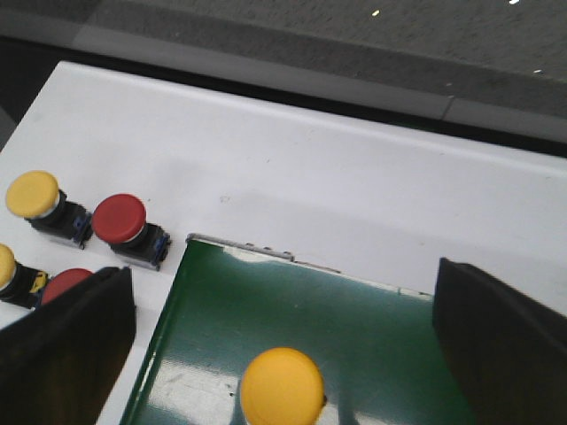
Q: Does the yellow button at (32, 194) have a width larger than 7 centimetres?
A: no
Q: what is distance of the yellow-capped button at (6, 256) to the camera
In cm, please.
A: 30.4 centimetres
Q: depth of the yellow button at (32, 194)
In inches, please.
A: 12.6 inches
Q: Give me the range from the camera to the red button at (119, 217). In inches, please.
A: 12.2 inches
